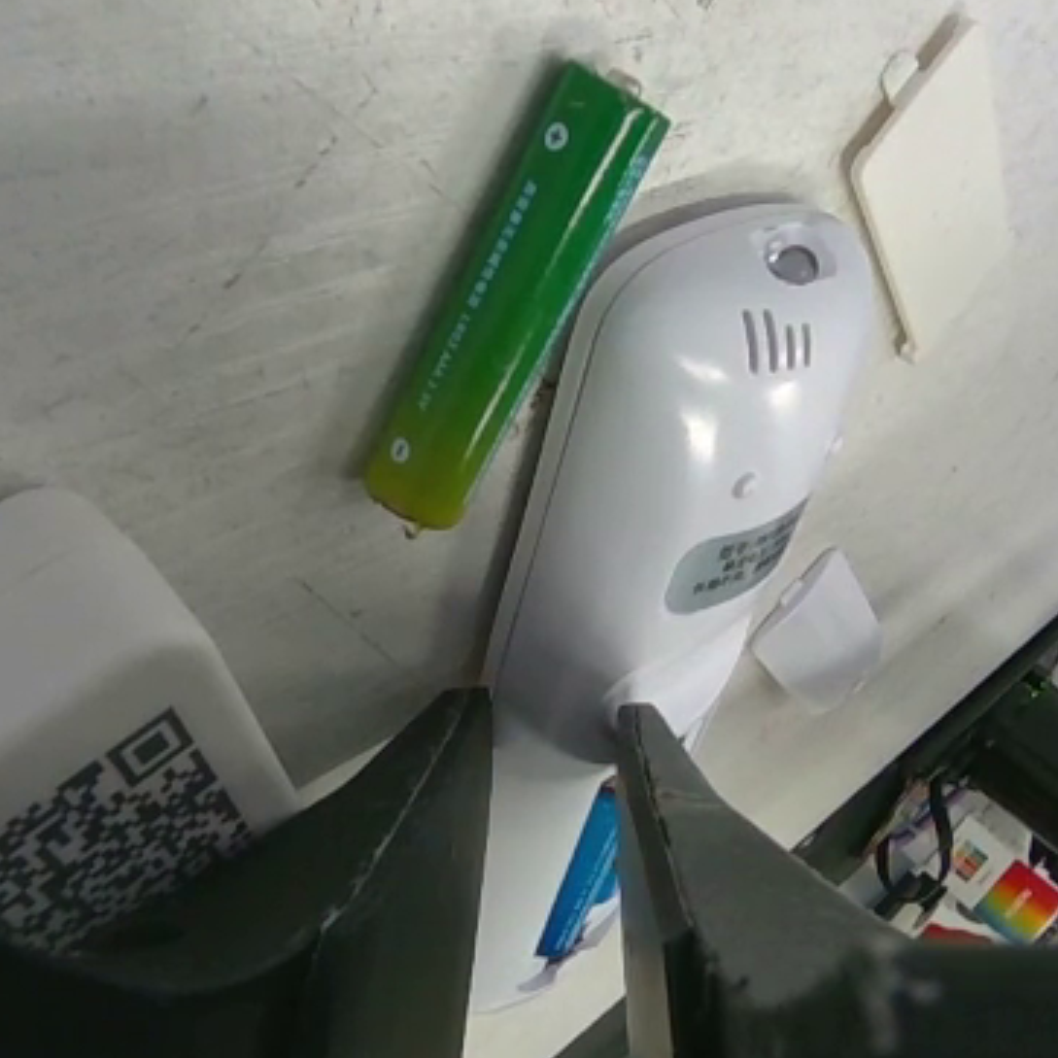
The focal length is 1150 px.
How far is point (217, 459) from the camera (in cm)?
9.8
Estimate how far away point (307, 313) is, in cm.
9.5
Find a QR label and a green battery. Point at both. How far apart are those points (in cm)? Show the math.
QR label: at (141, 817), depth ~ 8.5 cm
Green battery: at (596, 138), depth ~ 9.5 cm
Difference in the image plane ~ 6.4 cm
Depth difference = 9.5 - 8.5 = 1.0 cm
Straight-line distance = sqrt(difference in the image plane**2 + depth difference**2) = sqrt(6.4**2 + 1.0**2) = 6.5 cm
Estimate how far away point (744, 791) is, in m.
0.310
